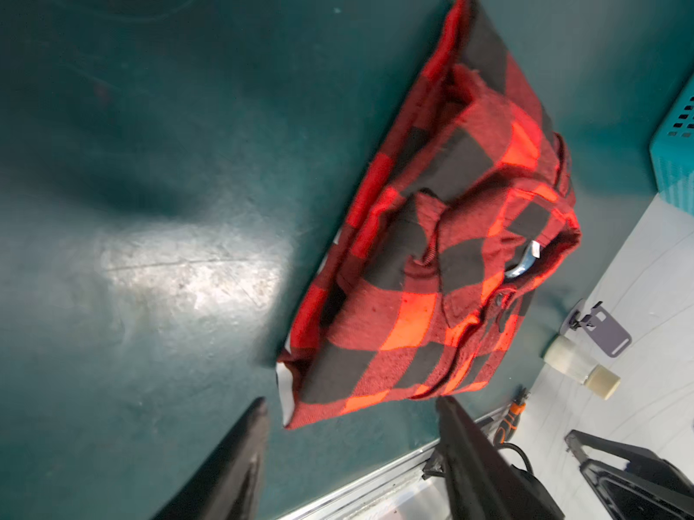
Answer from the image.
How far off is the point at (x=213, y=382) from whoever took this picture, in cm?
16.3 cm.
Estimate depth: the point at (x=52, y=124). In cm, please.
8.6 cm.
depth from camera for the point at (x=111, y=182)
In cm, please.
9.9 cm.
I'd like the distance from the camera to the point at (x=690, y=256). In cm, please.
51.0 cm.
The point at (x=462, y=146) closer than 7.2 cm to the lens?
No.
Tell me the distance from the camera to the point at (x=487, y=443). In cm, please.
7.5 cm.
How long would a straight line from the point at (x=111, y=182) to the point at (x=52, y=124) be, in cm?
1.9 cm.
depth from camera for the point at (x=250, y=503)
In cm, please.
8.8 cm.
